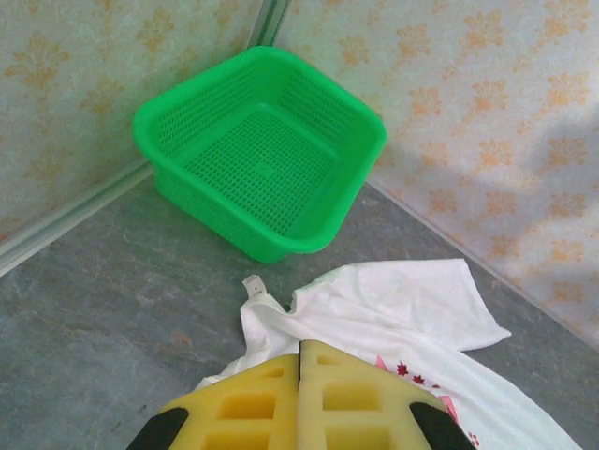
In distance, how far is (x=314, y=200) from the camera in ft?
1.91

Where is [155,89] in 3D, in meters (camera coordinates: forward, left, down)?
(0.478, 0.182, -0.178)

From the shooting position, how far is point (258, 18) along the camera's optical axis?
1.977 ft

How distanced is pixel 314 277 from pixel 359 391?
431 millimetres

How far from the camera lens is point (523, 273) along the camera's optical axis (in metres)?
0.69

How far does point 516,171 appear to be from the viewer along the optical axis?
0.60m

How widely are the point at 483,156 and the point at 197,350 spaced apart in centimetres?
52.8

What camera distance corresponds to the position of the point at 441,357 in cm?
49.8

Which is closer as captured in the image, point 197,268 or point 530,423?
point 197,268

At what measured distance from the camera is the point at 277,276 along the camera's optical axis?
0.48 m

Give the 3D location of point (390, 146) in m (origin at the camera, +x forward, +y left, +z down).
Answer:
(0.667, -0.174, -0.143)

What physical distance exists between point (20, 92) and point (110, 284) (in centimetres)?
19.4

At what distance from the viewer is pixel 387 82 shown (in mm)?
605

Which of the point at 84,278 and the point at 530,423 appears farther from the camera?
the point at 530,423

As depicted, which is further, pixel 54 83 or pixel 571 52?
pixel 571 52

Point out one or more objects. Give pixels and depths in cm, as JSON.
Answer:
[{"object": "t-shirt", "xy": [394, 299], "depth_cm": 53.0}]

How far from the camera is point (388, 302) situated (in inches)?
20.58

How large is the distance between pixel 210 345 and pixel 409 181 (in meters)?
0.48
